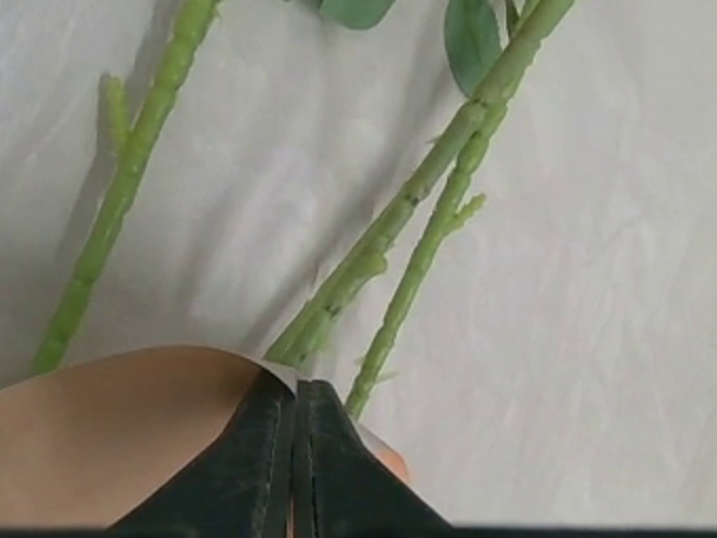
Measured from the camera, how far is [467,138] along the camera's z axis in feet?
0.685

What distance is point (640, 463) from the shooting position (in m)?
0.293

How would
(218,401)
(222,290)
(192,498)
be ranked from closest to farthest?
(192,498) < (218,401) < (222,290)

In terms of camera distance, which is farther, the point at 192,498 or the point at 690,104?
the point at 690,104

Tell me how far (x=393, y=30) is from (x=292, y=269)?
0.062 m

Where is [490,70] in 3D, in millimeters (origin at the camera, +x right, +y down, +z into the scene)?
(32, -49, 209)

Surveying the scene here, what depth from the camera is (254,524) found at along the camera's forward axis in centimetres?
8.0

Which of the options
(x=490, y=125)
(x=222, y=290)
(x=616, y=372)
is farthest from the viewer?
(x=616, y=372)

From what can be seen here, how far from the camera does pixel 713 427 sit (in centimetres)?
31.6

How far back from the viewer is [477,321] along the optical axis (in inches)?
9.22

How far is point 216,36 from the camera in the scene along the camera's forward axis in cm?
17.2

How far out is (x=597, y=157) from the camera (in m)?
0.250

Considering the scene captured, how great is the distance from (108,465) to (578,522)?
7.05 inches

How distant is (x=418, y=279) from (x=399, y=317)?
0.44 inches

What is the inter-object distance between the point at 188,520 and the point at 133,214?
0.327 feet

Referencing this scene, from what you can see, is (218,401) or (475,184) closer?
(218,401)

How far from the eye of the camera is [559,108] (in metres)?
0.237

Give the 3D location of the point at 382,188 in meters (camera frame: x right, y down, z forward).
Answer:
(0.006, -0.020, 0.206)

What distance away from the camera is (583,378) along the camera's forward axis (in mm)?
267

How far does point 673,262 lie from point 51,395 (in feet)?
0.691

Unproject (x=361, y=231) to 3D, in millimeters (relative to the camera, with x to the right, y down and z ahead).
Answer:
(1, -9, 204)

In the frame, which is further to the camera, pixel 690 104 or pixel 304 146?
pixel 690 104

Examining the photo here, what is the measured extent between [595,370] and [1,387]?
0.184 metres
